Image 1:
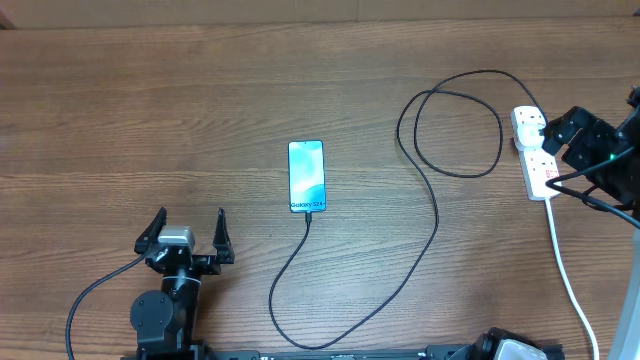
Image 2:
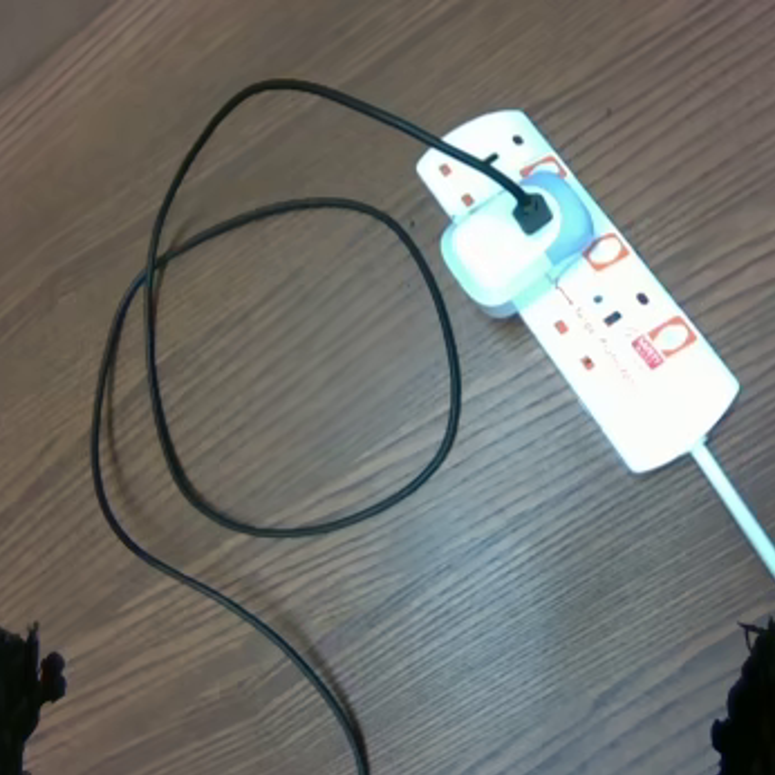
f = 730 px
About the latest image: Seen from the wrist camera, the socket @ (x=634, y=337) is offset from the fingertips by 11.6 centimeters to the right.
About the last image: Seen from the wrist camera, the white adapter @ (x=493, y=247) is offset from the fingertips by 4.7 centimeters to the right.
